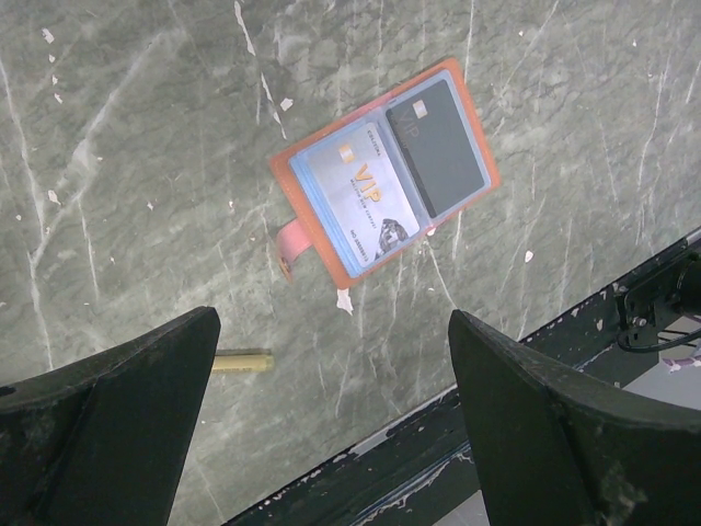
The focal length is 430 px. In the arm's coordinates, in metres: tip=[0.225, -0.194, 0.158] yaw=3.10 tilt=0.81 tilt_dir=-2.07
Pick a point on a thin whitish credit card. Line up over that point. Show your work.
Thin whitish credit card: pixel (354, 170)
Going straight down, the gripper lands at: (261, 261)
Error right in the picture ≈ 0.063 m
Error up in the picture ≈ 0.059 m
Picture right, in the arm's axes = (cos(yaw), sin(yaw)) = (cos(3.10), sin(3.10)) = (-0.999, 0.042)
Picture up, in the arm's axes = (-sin(yaw), cos(yaw)) = (-0.042, -0.999)
Move = error right * picture right + error up * picture up = 0.063 * (-0.999, 0.042) + 0.059 * (-0.042, -0.999) = (-0.065, -0.056) m
Goal = tip + move = (0.225, -0.194) + (-0.065, -0.056) = (0.160, -0.250) m
Distance to move = sqrt((-0.065)^2 + (-0.056)^2) = 0.086 m
Lined up to begin with (within 0.02 m)? 0.086 >= 0.02, so no
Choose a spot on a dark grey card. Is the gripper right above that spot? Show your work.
Dark grey card: pixel (427, 125)
Going straight down, the gripper lands at: (261, 261)
Error right in the picture ≈ 0.121 m
Error up in the picture ≈ 0.091 m
Picture right, in the arm's axes = (cos(yaw), sin(yaw)) = (cos(3.10), sin(3.10)) = (-0.999, 0.042)
Picture up, in the arm's axes = (-sin(yaw), cos(yaw)) = (-0.042, -0.999)
Move = error right * picture right + error up * picture up = 0.121 * (-0.999, 0.042) + 0.091 * (-0.042, -0.999) = (-0.125, -0.086) m
Goal = tip + move = (0.225, -0.194) + (-0.125, -0.086) = (0.100, -0.280) m
Distance to move = sqrt((-0.125)^2 + (-0.086)^2) = 0.152 m
Lined up (within 0.02 m)? 0.152 >= 0.02, so no
